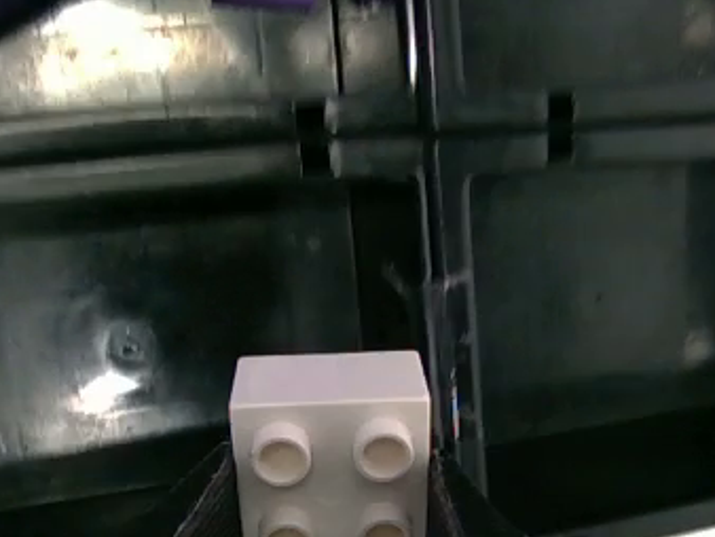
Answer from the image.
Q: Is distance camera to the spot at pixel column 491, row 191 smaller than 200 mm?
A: no
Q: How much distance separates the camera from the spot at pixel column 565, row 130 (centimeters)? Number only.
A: 21
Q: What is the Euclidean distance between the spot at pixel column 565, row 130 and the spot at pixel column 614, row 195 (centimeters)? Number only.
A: 10
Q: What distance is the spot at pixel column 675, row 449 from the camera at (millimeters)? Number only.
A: 279
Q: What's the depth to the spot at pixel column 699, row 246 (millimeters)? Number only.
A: 315
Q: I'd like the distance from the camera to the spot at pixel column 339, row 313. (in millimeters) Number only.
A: 287
